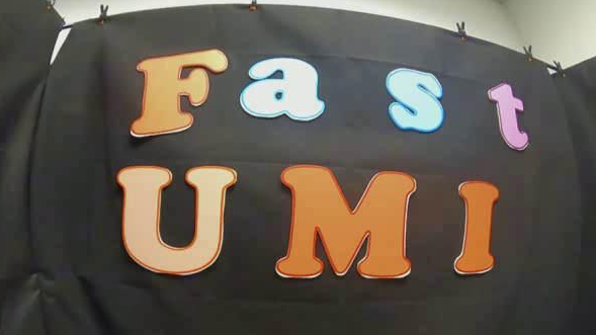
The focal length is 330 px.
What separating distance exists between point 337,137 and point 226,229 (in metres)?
0.417

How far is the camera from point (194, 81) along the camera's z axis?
0.944 meters

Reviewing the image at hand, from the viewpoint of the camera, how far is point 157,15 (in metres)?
1.063

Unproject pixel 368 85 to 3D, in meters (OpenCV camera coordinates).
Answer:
(0.224, -0.297, 0.978)

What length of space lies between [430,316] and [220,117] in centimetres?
88.3

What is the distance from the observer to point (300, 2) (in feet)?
3.899

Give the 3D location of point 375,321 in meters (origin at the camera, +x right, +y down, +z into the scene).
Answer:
(0.222, 0.456, 0.759)

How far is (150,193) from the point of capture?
0.813 meters

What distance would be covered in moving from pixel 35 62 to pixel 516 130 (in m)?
1.660

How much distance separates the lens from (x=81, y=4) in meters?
1.103

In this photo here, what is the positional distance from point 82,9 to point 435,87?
152.8cm

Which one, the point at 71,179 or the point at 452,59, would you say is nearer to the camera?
the point at 71,179

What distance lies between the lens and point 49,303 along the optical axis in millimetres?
635

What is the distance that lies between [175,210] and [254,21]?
0.798 metres

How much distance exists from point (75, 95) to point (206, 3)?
2.196ft

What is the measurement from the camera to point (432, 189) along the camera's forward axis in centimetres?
87.5

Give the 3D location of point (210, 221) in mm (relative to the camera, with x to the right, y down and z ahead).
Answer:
(-224, 154, 802)

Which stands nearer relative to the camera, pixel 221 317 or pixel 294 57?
pixel 221 317

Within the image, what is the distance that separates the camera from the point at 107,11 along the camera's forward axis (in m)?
1.112

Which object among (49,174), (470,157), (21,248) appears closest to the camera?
(21,248)

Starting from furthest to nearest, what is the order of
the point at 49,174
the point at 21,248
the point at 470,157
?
the point at 470,157
the point at 49,174
the point at 21,248

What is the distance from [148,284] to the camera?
74.7 cm

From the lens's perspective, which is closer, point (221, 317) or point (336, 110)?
point (221, 317)
